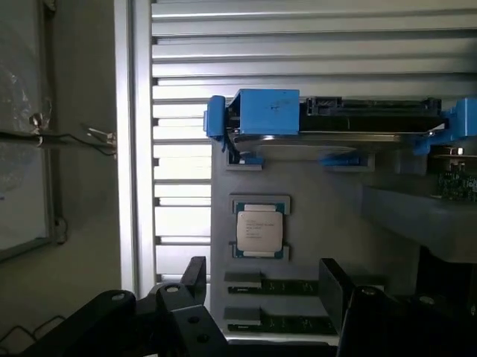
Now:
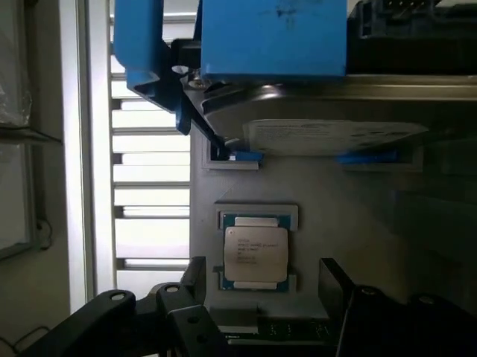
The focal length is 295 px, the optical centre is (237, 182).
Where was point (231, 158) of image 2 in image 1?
[241, 161]
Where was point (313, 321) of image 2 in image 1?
[301, 281]
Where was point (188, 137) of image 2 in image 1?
[210, 146]
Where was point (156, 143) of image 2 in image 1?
[185, 150]
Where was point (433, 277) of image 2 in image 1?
[389, 248]
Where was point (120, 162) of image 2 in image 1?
[157, 164]
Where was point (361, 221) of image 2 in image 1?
[337, 208]
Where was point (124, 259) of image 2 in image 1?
[160, 237]
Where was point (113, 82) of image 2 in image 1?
[154, 106]
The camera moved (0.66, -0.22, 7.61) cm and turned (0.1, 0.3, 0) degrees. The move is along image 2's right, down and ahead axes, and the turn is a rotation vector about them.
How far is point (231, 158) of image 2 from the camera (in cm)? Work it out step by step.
In image 1: (241, 161)
Lens distortion: small
Corrected for the turn = (241, 161) rotated by (-0.1, -0.3, 0) degrees = (239, 162)
Disparity in x = 239 − 231 = 8 px, too small to triangulate
Estimated depth ≈ 19.8 cm
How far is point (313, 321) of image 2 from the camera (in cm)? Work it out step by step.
In image 1: (301, 281)
Lens distortion: small
Corrected for the turn = (301, 281) rotated by (-0.1, -0.3, 0) degrees = (299, 281)
Disparity in y = 281 − 321 = -40 px
Pixels from centre = 281 − 182 = 99 px
Depth = (focal length × move down − pixels from centre × move ahead) ÷ disparity = (295 × (-0.22) − 99 × 7.61) ÷ (-40) = (-64.9 − 753.39) ÷ (-40) = -818.29 ÷ (-40) = 20.5 cm
